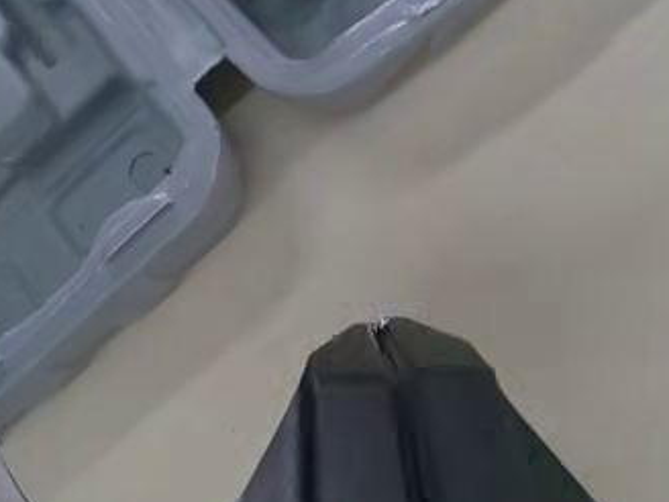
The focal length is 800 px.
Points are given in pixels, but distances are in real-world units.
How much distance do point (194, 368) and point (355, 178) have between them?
45mm

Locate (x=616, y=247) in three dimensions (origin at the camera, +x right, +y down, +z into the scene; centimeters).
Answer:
(4.6, 0.0, 13.3)

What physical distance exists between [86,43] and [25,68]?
13 mm

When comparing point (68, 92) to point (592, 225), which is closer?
point (592, 225)

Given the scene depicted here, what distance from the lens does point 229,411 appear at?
0.474ft

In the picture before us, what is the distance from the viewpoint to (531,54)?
141mm

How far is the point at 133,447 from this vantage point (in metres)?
0.148

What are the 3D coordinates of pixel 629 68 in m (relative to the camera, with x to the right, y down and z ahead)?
(0.049, -0.030, 0.137)

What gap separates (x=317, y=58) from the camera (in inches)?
5.37

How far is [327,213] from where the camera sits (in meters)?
0.146

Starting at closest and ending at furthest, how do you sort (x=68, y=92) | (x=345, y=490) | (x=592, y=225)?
(x=345, y=490) < (x=592, y=225) < (x=68, y=92)

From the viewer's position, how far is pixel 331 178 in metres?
0.147

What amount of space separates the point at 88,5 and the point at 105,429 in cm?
7.9

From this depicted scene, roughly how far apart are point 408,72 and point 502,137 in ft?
0.068

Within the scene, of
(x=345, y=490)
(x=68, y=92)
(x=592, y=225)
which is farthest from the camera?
(x=68, y=92)

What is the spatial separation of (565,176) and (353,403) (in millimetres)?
79

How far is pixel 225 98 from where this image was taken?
15.4 cm

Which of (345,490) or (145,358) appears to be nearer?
(345,490)

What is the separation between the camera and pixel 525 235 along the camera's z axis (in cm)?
13.7

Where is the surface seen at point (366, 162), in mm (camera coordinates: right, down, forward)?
(6, -16, 145)

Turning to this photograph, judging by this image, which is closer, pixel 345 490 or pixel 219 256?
pixel 345 490

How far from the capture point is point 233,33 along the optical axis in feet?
0.467

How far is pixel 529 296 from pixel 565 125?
0.097 feet
